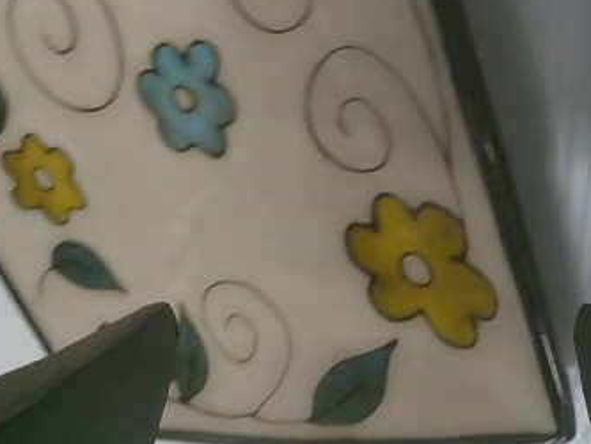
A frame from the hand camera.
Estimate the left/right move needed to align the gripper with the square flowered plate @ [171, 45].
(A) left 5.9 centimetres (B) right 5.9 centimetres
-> A
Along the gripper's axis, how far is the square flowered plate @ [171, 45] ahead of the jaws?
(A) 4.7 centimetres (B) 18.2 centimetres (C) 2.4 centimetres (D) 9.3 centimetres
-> D
